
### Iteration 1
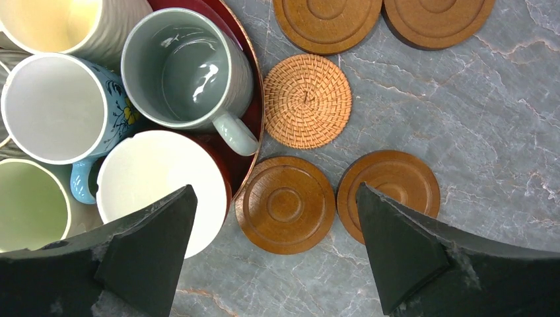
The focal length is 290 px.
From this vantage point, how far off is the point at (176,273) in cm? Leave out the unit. 12.3
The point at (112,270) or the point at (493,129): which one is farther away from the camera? point at (493,129)

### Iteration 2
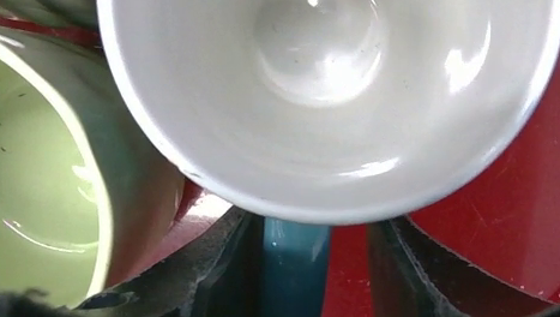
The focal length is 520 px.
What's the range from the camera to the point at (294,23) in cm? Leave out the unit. 15.1
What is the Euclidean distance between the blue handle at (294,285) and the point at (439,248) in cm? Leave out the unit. 3.7
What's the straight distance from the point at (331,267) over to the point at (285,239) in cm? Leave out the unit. 9.4
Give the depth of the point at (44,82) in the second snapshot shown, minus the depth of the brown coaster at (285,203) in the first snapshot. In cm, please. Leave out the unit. -20.6
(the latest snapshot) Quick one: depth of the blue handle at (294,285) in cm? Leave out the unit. 12.0
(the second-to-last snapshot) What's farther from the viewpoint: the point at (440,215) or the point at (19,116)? point at (440,215)
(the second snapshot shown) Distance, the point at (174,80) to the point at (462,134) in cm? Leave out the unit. 5.8
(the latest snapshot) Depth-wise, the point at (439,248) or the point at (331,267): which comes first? point at (439,248)
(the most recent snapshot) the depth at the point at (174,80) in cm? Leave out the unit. 10.6
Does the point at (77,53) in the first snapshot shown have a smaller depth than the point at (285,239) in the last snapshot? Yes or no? No
